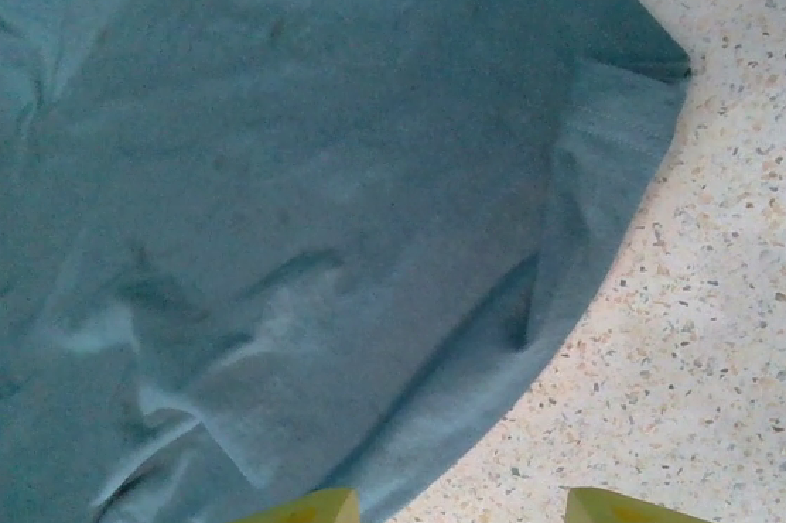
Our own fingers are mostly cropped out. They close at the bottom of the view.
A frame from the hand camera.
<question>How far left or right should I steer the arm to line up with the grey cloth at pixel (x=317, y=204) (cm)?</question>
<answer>6.9 centimetres left</answer>
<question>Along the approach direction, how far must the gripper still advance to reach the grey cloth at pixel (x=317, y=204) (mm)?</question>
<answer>196 millimetres</answer>
